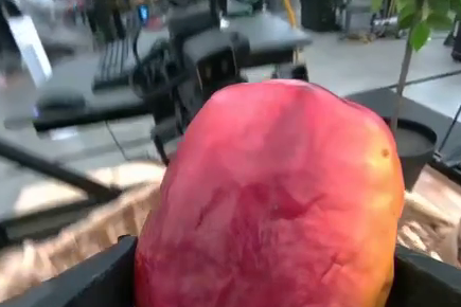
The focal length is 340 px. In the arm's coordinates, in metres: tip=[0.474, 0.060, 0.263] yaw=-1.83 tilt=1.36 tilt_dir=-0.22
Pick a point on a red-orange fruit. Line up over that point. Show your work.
Red-orange fruit: at (271, 227)
Where the gripper would land: (258, 249)
Error right in the picture ≈ 0.004 m
Error up in the picture ≈ -0.022 m, after correcting for the viewing angle (in raw pixels, the point is above the landing spot)
Picture right, in the arm's axes = (cos(yaw), sin(yaw)) = (cos(-1.83), sin(-1.83)) = (-0.256, -0.967)
Picture up, in the arm's axes = (-sin(yaw), cos(yaw)) = (0.967, -0.256)
Move = error right × picture right + error up × picture up = 0.004 × (-0.256, -0.967) + (-0.022) × (0.967, -0.256) = (-0.022, 0.002) m
New position = tip + move = (0.474, 0.060) + (-0.022, 0.002) = (0.452, 0.062) m
Length of the move = √((-0.022)² + 0.002²) = 0.022 m
Already lined up (within 0.02 m)? 0.022 ≥ 0.02, so no
